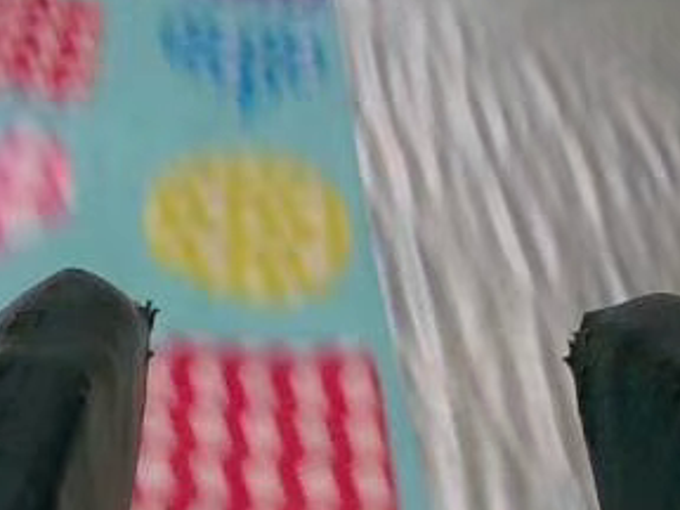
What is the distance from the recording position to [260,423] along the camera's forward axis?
49.6 cm

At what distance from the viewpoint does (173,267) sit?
0.56 meters

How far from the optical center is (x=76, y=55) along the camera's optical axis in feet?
2.24

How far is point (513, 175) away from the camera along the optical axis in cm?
70.5

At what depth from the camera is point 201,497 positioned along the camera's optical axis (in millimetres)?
457

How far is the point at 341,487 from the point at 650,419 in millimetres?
409

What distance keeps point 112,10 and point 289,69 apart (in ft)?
0.48

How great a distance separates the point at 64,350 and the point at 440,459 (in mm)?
452

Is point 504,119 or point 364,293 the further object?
point 504,119

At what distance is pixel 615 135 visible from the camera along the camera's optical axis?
0.77 m

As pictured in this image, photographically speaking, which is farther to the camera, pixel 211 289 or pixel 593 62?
pixel 593 62

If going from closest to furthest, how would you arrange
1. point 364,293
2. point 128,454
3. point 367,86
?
point 128,454, point 364,293, point 367,86

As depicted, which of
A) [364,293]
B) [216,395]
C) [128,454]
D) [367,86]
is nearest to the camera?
[128,454]

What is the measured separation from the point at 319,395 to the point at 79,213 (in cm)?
18.8

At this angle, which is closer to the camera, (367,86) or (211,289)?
(211,289)

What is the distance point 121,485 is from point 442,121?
2.185 feet

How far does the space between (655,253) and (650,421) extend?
0.62 metres

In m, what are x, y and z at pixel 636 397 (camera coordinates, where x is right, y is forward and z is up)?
(0.027, 0.089, -0.013)

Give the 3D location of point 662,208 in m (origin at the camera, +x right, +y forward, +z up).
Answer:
(0.236, 0.718, 0.033)

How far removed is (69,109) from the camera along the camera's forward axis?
63.9 cm

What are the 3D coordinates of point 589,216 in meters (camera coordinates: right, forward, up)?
(0.176, 0.691, 0.027)

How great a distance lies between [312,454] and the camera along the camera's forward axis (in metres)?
0.49

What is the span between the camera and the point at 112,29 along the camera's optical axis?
2.349ft
